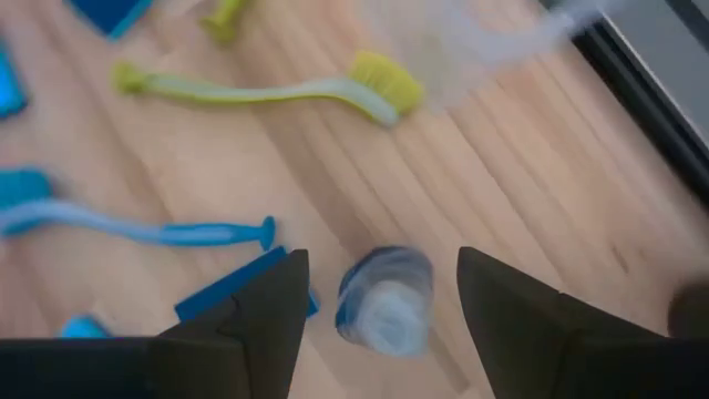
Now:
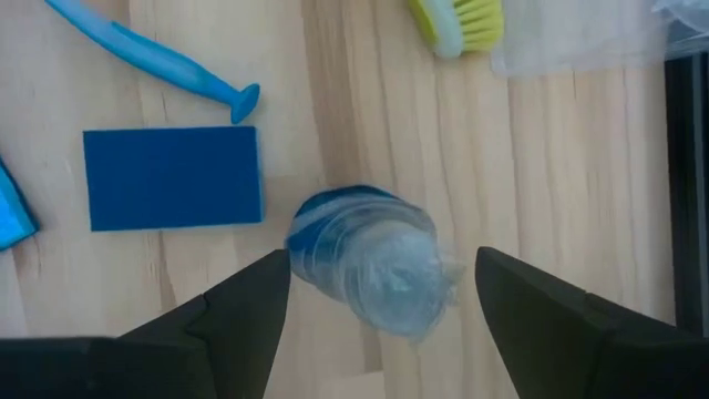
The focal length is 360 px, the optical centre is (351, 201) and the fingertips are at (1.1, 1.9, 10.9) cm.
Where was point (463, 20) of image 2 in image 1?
[385, 96]
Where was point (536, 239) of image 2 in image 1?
[548, 227]
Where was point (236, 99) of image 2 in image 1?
[260, 233]
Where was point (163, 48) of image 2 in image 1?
[201, 225]
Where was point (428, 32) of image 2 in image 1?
[370, 117]
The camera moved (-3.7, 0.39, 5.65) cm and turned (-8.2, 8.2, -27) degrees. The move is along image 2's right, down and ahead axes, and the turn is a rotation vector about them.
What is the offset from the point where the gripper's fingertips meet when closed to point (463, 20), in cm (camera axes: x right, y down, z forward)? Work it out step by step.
In image 1: (385, 96)
Lens distortion: small
With the camera's turn undone = (385, 96) rotated by (8.2, -8.2, 27) degrees = (393, 57)
Parallax in x = 393 - 463 = -70 px
Pixels from centre = 393 - 351 = 42 px
Depth = (focal length * move right - pixels from centre * move ahead) / parallax = (360 * (-3.7) - 42 * 5.65) / (-70) = (-1332 - 237.3) / (-70) = -1569.3 / (-70) = 22.4 cm
Right of the camera ~ 7.1 cm
Down from the camera ~ -11.4 cm
Offset = (right, down, depth) - fingertips = (7.1, -11.4, 22.4) - (1.1, 1.9, 10.9) = (6.0, -13.3, 11.5) cm
If I closed now, would that point be between the fingertips? no
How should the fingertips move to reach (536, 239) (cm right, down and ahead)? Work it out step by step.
In image 1: (548, 227)
Lens distortion: small
With the camera's turn undone = (548, 227) rotated by (8.2, -8.2, 27) degrees = (466, 246)
Parallax in x = 466 - 536 = -70 px
Pixels from centre = 466 - 351 = 115 px
Depth = (focal length * move right - pixels from centre * move ahead) / parallax = (360 * (-3.7) - 115 * 5.65) / (-70) = (-1332 - 649.75) / (-70) = -1981.75 / (-70) = 28.3 cm
Right of the camera ~ 14.7 cm
Down from the camera ~ 3.0 cm
Offset = (right, down, depth) - fingertips = (14.7, 3.0, 28.3) - (1.1, 1.9, 10.9) = (13.6, 1.1, 17.4) cm
If I closed now, would that point be between the fingertips? no
